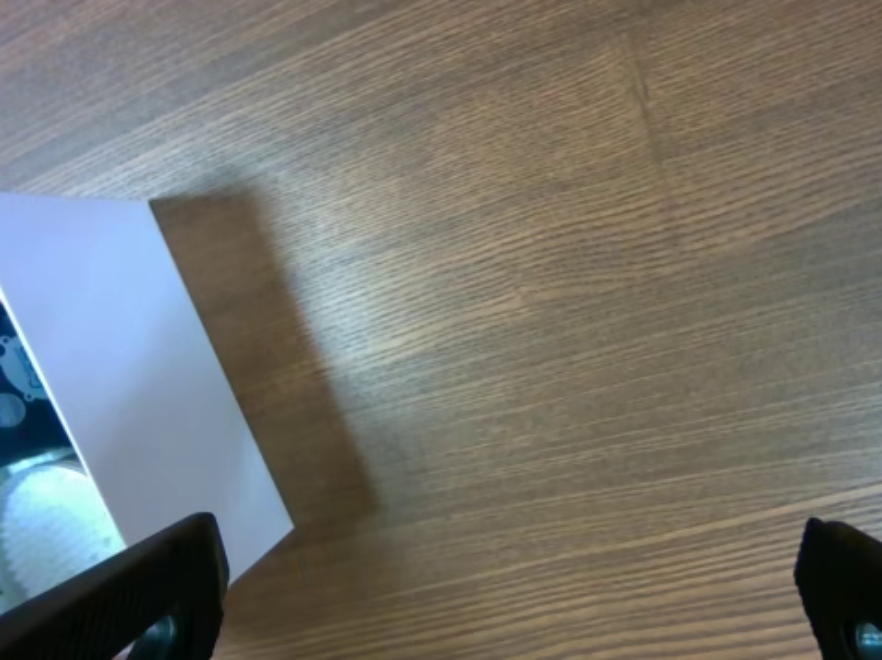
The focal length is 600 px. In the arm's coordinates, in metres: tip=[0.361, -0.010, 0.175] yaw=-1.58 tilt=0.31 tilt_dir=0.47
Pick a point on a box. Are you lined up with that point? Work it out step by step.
Box: at (58, 256)
Where the gripper would land: (588, 341)
Offset right in the picture ≈ -0.217 m
Offset up in the picture ≈ 0.039 m
Picture right, in the arm's axes = (cos(yaw), sin(yaw)) = (cos(-1.58), sin(-1.58)) = (-0.009, -1.000)
Picture up, in the arm's axes = (-sin(yaw), cos(yaw)) = (1.000, -0.009)
Move = offset right × picture right + offset up × picture up = -0.217 × (-0.009, -1.000) + 0.039 × (1.000, -0.009) = (0.041, 0.217) m
New position = tip + move = (0.361, -0.010) + (0.041, 0.217) = (0.402, 0.207) m
Length of the move = √(0.041² + 0.217²) = 0.221 m
Lined up (within 0.02 m)? 0.221 ≥ 0.02, so no
